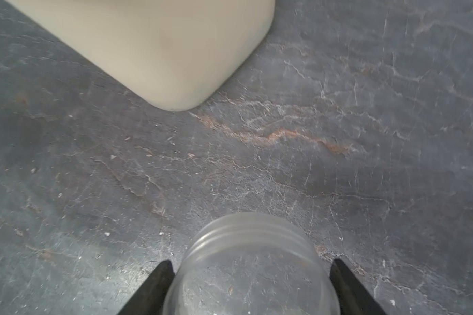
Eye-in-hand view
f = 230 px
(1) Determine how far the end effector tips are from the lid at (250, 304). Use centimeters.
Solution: My estimate: 1.6 centimeters.
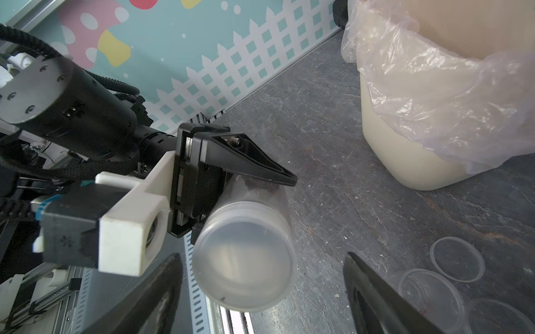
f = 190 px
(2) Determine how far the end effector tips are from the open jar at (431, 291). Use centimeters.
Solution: My estimate: 33.0 centimeters.
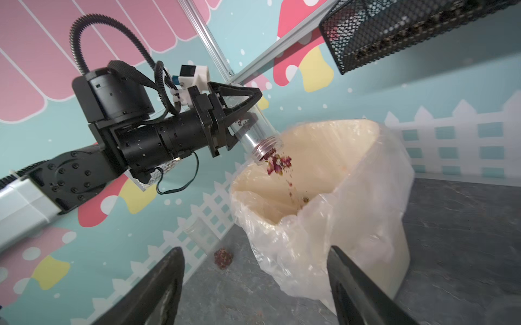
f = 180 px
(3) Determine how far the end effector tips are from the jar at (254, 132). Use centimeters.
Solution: My estimate: 21.5 centimeters.
